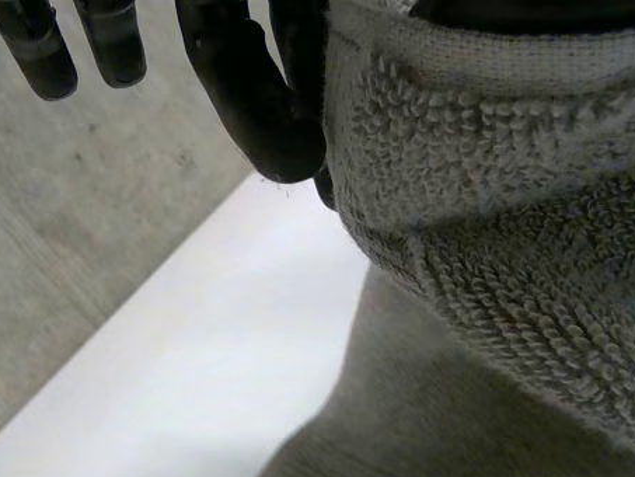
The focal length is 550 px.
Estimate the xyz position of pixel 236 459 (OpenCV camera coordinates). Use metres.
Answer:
(-0.040, 0.108, 0.267)

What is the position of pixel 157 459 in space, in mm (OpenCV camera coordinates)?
(-90, 125, 305)

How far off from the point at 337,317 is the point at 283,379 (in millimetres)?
49

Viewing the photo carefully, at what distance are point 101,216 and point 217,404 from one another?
0.352 metres

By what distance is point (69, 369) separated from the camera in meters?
0.521

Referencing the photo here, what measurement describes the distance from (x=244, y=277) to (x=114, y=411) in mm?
145

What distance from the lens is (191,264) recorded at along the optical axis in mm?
578

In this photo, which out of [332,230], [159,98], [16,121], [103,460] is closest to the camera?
[103,460]

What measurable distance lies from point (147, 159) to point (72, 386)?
0.284m

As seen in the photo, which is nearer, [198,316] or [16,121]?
[198,316]

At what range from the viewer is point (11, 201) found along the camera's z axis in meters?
0.528

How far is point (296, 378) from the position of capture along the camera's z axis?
297mm

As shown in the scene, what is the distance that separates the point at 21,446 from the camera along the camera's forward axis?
432 mm

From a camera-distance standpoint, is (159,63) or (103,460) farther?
(159,63)

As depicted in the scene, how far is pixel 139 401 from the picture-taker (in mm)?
375

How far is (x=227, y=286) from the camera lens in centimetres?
46.1

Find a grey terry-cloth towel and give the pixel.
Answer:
[537, 249]

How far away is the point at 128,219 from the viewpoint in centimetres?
61.8
